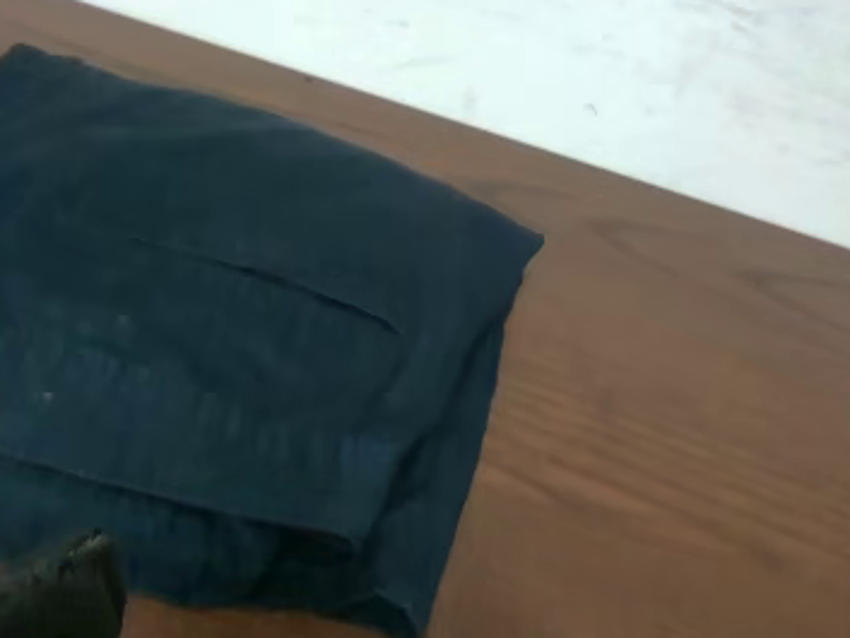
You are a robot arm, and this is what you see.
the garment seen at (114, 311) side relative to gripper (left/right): left
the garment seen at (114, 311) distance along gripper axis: 16.9 cm
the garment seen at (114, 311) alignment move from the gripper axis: left: 13.1 cm, down: 5.5 cm
